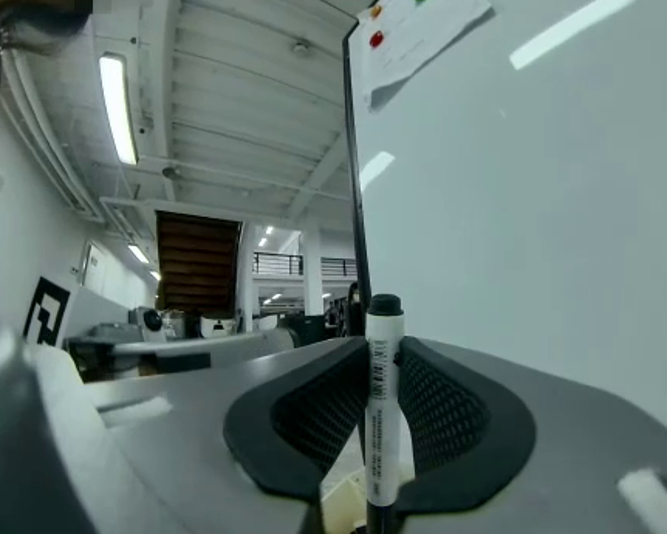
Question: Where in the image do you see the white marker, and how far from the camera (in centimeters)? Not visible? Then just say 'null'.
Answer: (383,429), 10.6 centimeters

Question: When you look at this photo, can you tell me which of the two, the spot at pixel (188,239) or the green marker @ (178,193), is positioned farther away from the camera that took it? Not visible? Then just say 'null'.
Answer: null

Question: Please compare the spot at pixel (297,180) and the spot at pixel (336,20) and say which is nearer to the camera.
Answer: The spot at pixel (336,20)

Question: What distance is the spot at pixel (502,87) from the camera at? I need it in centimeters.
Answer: 11.3 centimeters

